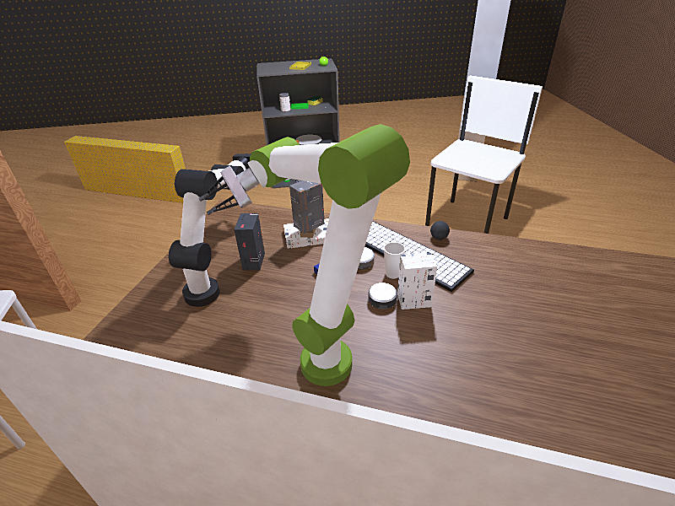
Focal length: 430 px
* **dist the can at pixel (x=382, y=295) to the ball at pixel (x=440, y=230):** 0.38 meters
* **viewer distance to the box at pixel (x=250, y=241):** 1.35 meters
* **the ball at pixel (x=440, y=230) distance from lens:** 1.49 meters
